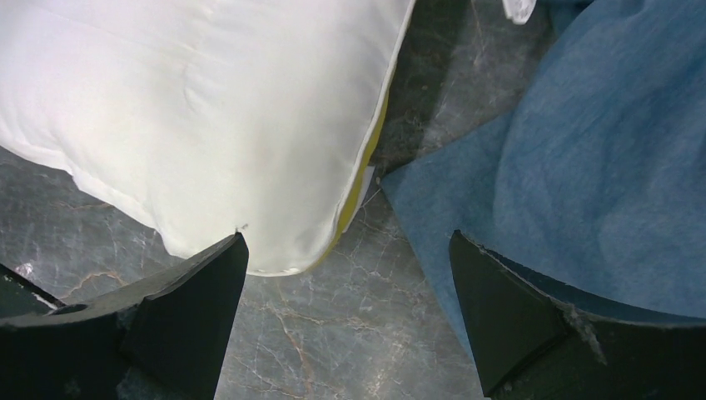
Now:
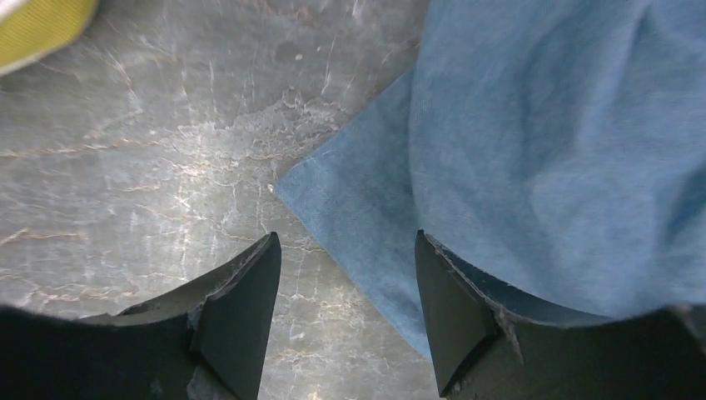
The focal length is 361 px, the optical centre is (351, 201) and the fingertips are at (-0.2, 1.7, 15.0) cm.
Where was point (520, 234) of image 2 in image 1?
[585, 270]
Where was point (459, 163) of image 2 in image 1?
[539, 192]
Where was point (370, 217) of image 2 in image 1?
[451, 221]
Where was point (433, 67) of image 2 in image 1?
[531, 107]
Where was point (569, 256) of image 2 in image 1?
[631, 301]
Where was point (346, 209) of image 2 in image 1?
[433, 210]
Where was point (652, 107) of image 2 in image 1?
out of view
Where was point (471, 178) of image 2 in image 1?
[547, 207]
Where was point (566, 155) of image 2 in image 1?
[636, 200]
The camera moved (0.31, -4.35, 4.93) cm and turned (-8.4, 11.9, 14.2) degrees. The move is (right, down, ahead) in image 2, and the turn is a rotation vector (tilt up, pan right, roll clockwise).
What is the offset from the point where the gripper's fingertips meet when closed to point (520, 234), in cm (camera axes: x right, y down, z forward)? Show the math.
In image 1: (585, 270)
Lens distortion: small
Corrected for the turn = (585, 270) rotated by (8.4, -11.9, -14.2) degrees = (492, 168)
Parallax in y = 168 - 234 = -66 px
Pixels from centre = 168 - 201 = -33 px
Depth = (focal length * move down - pixels from centre * move ahead) / parallax = (361 * (-4.35) - (-33) * 4.93) / (-66) = (-1570.35 - (-162.69)) / (-66) = -1407.66 / (-66) = 21.3 cm
Right of the camera = (x - centre x) * depth / focal length = (520 - 351) * 21.3 / 361 = 10.0 cm
Down from the camera = (y - centre y) * depth / focal length = (234 - 201) * 21.3 / 361 = 1.9 cm
Offset = (right, down, depth) - fingertips = (10.0, 1.9, 21.3) - (-0.2, 1.7, 15.0) = (10.2, 0.2, 6.3) cm
Would closing now pinch that exact spot? no
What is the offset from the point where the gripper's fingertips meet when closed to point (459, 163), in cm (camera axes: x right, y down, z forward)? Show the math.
In image 1: (539, 192)
Lens distortion: small
Corrected for the turn = (539, 192) rotated by (8.4, -11.9, -14.2) degrees = (442, 107)
Parallax in y = 107 - 163 = -56 px
Pixels from centre = 107 - 201 = -94 px
Depth = (focal length * move down - pixels from centre * move ahead) / parallax = (361 * (-4.35) - (-94) * 4.93) / (-56) = (-1570.35 - (-463.42)) / (-56) = -1106.93 / (-56) = 19.8 cm
Right of the camera = (x - centre x) * depth / focal length = (459 - 351) * 19.8 / 361 = 5.9 cm
Down from the camera = (y - centre y) * depth / focal length = (163 - 201) * 19.8 / 361 = -2.1 cm
Offset = (right, down, depth) - fingertips = (5.9, -2.1, 19.8) - (-0.2, 1.7, 15.0) = (6.1, -3.8, 4.8) cm
Would closing now pinch that exact spot? no
